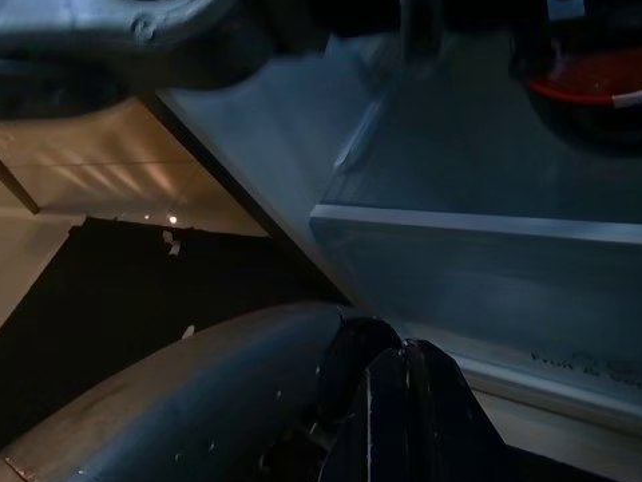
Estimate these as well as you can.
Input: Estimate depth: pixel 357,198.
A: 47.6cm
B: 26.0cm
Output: A
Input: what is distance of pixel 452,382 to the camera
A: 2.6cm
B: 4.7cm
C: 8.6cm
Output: C
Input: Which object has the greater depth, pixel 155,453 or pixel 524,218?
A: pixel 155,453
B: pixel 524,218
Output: B
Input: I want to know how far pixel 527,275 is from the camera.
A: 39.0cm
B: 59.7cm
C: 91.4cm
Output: A
